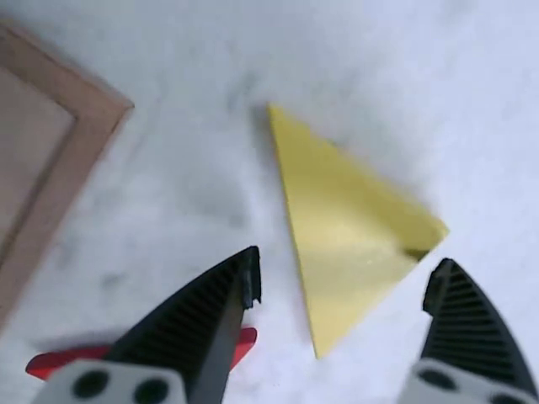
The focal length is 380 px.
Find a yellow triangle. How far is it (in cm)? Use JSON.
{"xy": [345, 220], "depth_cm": 12.7}
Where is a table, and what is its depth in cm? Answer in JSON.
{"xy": [380, 67], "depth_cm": 10.9}
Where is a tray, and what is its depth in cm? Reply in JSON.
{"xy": [90, 126], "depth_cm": 11.6}
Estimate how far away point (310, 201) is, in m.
0.125
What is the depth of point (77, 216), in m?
0.132
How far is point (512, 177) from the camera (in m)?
0.122
